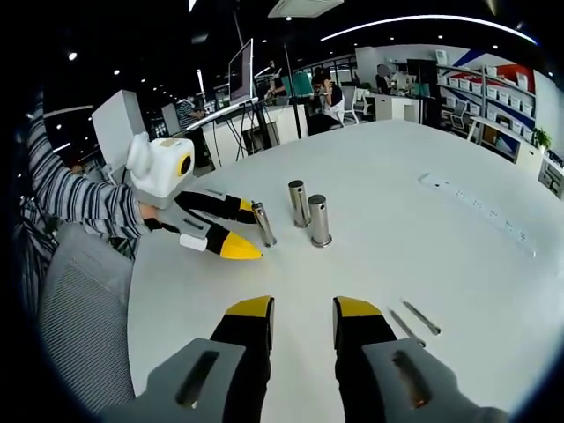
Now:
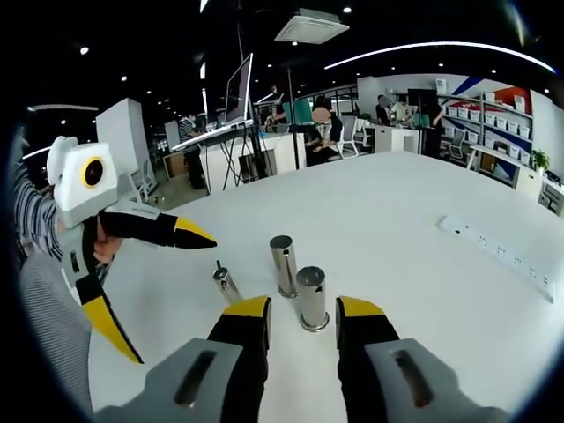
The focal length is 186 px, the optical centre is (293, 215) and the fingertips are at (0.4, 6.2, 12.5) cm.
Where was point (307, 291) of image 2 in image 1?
[315, 210]
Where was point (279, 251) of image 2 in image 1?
[295, 190]
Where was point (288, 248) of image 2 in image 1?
[301, 187]
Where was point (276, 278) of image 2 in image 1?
[292, 216]
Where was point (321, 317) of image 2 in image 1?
[325, 235]
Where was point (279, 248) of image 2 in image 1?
[295, 188]
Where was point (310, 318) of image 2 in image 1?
[318, 237]
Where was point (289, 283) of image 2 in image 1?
[302, 217]
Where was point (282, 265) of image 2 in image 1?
[297, 203]
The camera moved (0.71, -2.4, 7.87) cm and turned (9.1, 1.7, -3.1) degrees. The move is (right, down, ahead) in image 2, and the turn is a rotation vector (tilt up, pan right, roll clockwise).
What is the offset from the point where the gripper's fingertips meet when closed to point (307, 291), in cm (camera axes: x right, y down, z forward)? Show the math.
Match in image 1: (315, 210)
Lens distortion: too large to triangulate
Estimated depth ≈ 11.5 cm
Right of the camera ≈ 0.9 cm
Down from the camera ≈ 5.0 cm
From the fingertips = (right, down, depth) − fingertips = (0.9, 5.0, 11.5) − (0.4, 6.2, 12.5) = (0.5, -1.2, -1.0) cm
Would the fingertips close on that exact spot? maybe
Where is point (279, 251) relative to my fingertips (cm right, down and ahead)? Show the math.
Match in image 1: (295, 190)
Lens distortion: small
Corrected for the turn = (295, 190) rotated by (-9.1, -1.7, 3.1) degrees = (290, 220)
Parallax in y = 220 − 251 = -31 px
Pixels from centre = 220 − 215 = 5 px
Depth = (focal length × move down − pixels from centre × move ahead) / parallax = (186 × (-2.4) − 5 × 7.87) / (-31) = (-446.4 − 39.35) / (-31) = -485.75 / (-31) = 15.7 cm
Right of the camera = (x − centre x) × depth / focal length = (279 − 293) × 15.7 / 186 = -1.2 cm
Down from the camera = (y − centre y) × depth / focal length = (251 − 215) × 15.7 / 186 = 3.0 cm
From the fingertips = (right, down, depth) − fingertips = (-1.2, 3.0, 15.7) − (0.4, 6.2, 12.5) = (-1.6, -3.2, 3.2) cm
Would the fingertips close on that exact spot? no
